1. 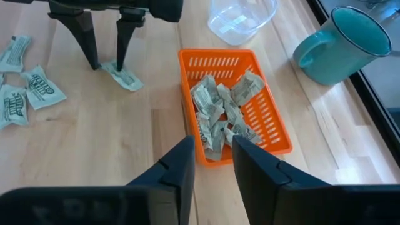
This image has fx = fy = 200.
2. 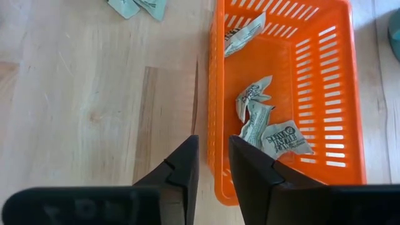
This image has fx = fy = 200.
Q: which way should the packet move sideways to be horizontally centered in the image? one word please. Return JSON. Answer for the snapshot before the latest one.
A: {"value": "right"}
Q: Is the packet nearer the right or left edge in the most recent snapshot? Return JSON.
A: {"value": "right"}
